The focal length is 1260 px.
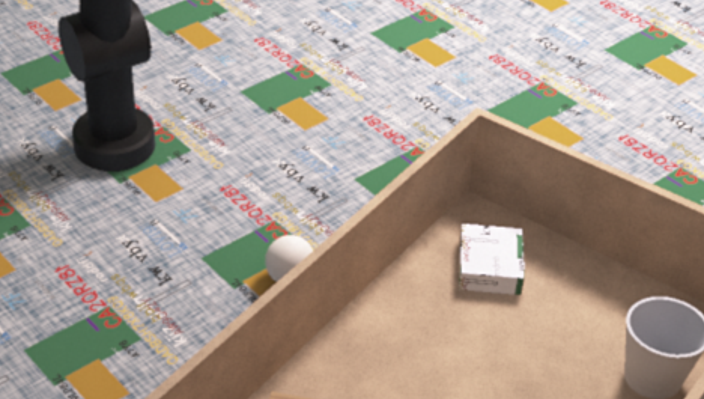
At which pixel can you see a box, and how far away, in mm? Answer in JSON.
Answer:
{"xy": [491, 259], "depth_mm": 1449}

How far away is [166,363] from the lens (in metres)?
1.342

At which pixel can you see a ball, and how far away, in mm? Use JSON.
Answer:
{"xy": [286, 255], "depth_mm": 1406}

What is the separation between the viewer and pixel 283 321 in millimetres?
1301

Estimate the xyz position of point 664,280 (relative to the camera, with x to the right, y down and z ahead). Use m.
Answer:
(0.357, 0.094, 1.471)

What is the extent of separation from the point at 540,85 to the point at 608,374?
0.533m

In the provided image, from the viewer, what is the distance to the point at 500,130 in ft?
4.926

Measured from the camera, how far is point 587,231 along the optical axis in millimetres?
1502

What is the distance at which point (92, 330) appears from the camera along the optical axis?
4.505ft

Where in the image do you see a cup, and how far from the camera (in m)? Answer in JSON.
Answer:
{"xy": [667, 336], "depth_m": 1.362}

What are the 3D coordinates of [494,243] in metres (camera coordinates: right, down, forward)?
(0.164, 0.051, 1.471)

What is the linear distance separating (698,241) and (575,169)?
6.21 inches

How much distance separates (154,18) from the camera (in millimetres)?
1854

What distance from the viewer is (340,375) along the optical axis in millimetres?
1339

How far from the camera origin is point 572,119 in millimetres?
1711

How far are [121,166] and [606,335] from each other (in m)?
0.624
